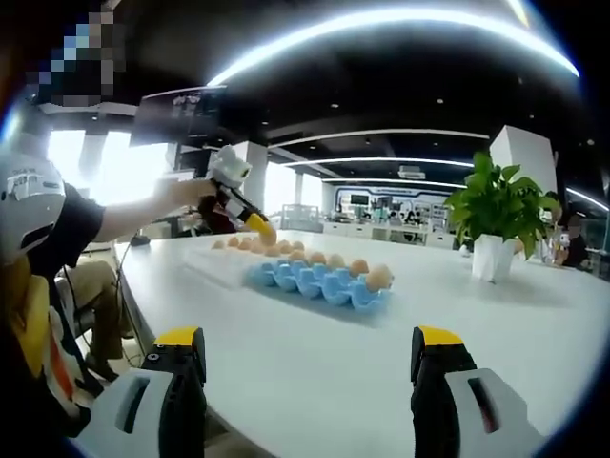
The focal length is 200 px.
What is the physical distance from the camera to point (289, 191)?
5476 millimetres

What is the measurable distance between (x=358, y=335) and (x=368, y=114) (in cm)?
354.7

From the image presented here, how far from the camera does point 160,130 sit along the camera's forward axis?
761 millimetres

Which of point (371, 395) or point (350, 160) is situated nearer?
point (371, 395)

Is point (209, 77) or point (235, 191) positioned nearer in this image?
point (235, 191)

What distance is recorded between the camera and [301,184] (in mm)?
5402

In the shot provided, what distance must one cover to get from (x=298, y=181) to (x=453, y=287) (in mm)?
5312

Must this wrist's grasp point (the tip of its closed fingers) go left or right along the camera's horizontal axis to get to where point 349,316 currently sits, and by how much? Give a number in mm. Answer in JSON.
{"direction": "right", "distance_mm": 46}

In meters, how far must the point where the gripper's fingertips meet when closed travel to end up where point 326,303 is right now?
0.19

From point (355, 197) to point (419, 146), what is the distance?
2.25 m

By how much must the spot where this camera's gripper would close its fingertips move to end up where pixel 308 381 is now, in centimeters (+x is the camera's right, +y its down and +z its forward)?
(-1.2, 7.4, 1.7)

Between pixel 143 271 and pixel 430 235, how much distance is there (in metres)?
2.93

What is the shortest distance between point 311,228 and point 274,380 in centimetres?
241.0

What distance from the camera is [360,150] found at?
4.61 meters

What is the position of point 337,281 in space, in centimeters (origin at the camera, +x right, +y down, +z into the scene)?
(4.6, 7.5, 31.9)

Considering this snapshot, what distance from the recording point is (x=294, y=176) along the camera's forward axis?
545.2 centimetres

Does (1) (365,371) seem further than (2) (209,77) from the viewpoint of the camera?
No

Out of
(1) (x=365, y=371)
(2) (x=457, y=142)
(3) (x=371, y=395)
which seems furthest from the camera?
(2) (x=457, y=142)

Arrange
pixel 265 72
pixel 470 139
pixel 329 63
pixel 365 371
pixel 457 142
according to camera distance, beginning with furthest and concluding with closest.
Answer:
pixel 457 142 > pixel 470 139 > pixel 265 72 > pixel 329 63 > pixel 365 371

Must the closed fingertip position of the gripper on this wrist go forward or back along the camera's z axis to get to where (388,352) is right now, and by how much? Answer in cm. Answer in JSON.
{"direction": "forward", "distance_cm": 5.5}

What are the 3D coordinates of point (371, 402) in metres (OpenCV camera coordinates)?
(0.050, 0.136, 0.116)

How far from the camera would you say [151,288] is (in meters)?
0.28

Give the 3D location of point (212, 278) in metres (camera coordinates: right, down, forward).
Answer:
(-0.205, 0.090, 0.381)

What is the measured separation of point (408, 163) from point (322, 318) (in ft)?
18.91

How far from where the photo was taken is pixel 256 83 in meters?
2.16

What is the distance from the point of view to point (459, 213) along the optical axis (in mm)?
453

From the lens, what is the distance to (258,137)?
4.11 meters
